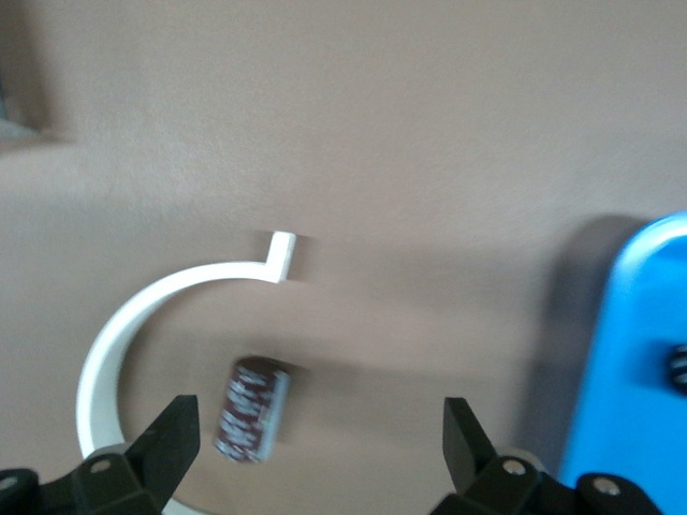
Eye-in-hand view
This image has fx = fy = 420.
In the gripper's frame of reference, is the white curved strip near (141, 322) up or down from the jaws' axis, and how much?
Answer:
0.9 inches up.
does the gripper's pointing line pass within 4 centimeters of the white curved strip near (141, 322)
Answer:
No.
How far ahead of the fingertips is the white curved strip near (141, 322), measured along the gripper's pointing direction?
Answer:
About 2.6 inches.
